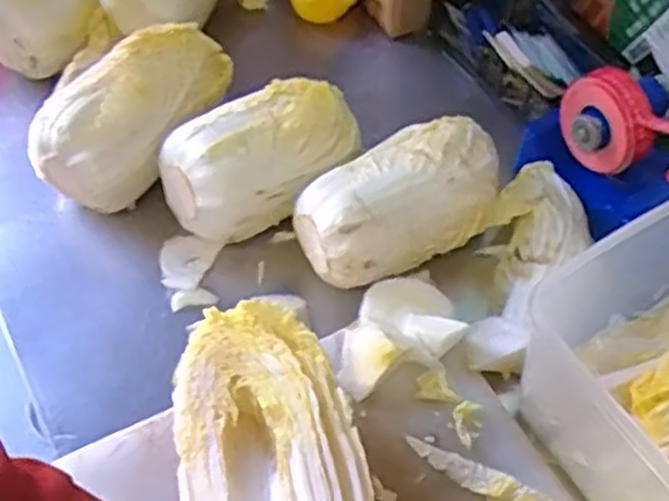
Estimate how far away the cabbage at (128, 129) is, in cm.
68.4
